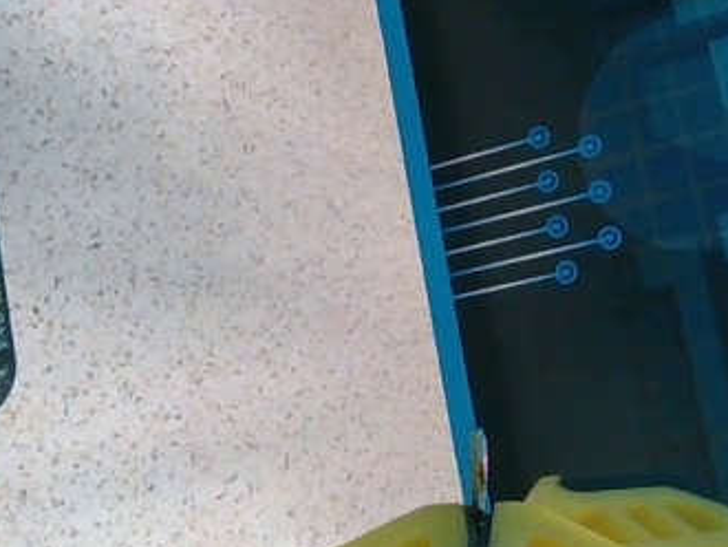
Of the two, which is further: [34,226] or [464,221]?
[464,221]

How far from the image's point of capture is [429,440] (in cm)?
59.0

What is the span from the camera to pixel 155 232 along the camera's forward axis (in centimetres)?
40.5

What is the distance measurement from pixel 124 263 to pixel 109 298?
0.78 inches

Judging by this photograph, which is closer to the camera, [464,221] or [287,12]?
[287,12]

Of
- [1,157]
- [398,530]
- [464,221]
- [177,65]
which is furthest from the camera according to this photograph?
[464,221]

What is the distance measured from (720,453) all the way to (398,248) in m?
0.274

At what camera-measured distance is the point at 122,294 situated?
0.380 m

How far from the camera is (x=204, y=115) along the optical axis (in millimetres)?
454

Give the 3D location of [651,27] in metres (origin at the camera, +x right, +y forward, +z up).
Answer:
(0.221, 0.633, 0.189)

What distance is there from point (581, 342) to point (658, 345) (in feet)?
0.194

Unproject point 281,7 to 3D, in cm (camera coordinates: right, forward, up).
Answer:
(-5.1, 54.6, 16.8)

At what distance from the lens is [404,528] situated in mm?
84

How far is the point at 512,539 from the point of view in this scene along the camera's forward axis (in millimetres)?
81

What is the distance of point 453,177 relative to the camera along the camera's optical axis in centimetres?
71.0

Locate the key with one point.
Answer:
(477, 510)

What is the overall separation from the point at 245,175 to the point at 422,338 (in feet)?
0.668

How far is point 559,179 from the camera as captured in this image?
66.5cm
